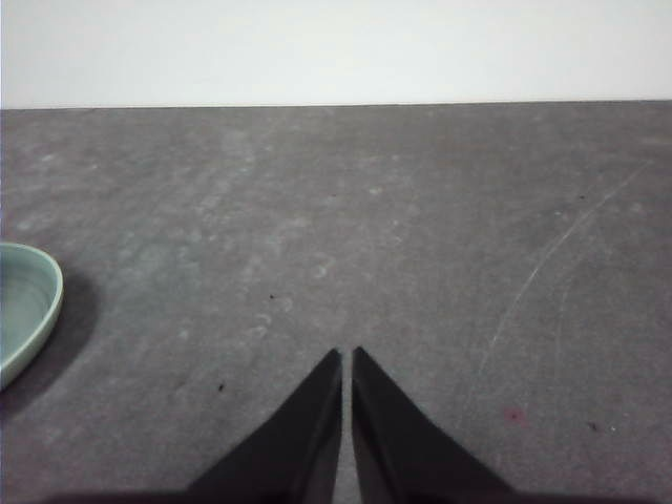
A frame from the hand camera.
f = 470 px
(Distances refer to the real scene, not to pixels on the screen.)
[request] Report the point-to-point distance between point (35, 128) and point (146, 267). No need to be exact. Reply in plain English.
[reply] Best guess: 45 cm.
[request] Of the two, point (146, 267) and point (48, 376), which one is farther back? Reply in plain English.
[reply] That's point (146, 267).
[request] Is it the case that point (14, 223) is closer to the camera than point (404, 93)?
[reply] Yes.
[request] what depth is point (107, 248) at
No need to be exact. Reply in plain English.
[reply] 40 cm, roughly.
[request] What distance separates point (452, 34) from the camera? No need to be exact. Reply in plain English.
[reply] 62 cm.
[request] Is point (35, 128) less than 90 cm from the camera?
[reply] Yes.
